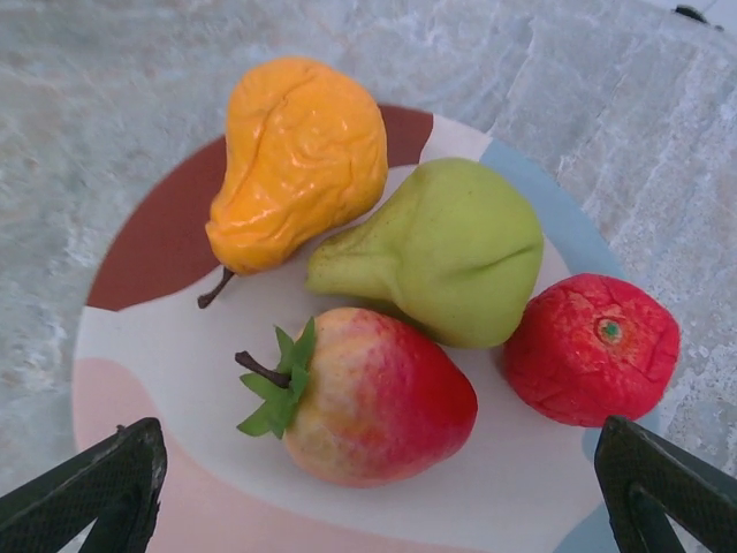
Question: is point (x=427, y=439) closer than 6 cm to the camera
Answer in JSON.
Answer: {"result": false}

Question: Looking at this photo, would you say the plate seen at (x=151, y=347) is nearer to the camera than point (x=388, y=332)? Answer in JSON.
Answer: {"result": false}

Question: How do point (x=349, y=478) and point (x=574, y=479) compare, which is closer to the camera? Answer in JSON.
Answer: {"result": "point (x=349, y=478)"}

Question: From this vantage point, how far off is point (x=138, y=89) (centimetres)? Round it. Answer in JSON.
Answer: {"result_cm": 22}

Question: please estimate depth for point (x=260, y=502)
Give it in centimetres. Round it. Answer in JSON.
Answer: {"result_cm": 17}

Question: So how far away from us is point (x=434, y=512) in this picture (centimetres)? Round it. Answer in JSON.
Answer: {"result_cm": 18}

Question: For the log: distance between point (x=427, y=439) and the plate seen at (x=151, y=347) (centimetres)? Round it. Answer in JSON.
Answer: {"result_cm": 11}

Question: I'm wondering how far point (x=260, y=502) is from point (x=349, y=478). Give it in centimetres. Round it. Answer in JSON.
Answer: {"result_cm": 5}

